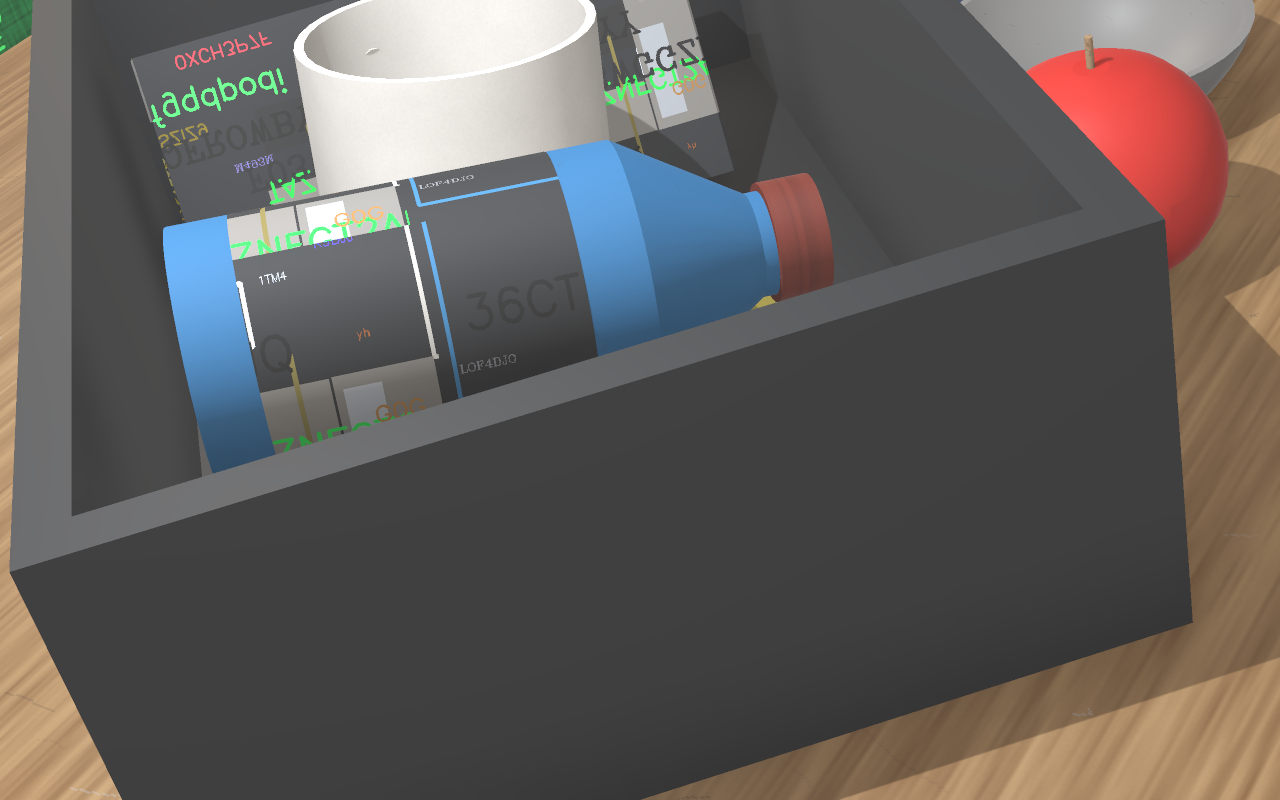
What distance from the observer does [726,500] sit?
472 millimetres

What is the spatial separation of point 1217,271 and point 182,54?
1.127 feet

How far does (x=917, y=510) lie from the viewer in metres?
0.486

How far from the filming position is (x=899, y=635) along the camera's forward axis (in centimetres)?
50.6

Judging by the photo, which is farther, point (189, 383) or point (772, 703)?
point (772, 703)

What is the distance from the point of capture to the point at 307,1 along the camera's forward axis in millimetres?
771

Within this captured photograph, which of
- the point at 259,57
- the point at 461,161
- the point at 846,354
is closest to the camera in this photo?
the point at 846,354

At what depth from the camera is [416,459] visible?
1.466 feet

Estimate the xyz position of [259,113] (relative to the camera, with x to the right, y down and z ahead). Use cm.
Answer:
(-12.8, -9.6, 70.1)

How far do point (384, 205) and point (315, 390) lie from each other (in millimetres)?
47

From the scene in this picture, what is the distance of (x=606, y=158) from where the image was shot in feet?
1.611

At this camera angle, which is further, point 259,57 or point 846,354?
point 259,57

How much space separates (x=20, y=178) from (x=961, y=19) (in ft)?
1.557

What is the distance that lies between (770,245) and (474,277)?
0.075 m

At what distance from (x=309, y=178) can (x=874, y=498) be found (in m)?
0.296

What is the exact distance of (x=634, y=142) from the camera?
28.24 inches

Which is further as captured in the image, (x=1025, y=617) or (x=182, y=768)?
(x=1025, y=617)

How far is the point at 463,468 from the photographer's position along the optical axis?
0.451 m

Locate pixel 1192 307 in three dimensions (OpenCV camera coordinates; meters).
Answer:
(0.168, -0.028, 0.635)

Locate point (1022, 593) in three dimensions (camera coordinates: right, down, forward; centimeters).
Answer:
(9.3, 4.7, 50.7)

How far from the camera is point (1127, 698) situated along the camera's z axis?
0.510m

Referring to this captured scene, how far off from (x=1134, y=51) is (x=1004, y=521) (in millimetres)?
205

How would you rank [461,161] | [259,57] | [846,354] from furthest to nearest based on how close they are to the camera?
[259,57]
[461,161]
[846,354]
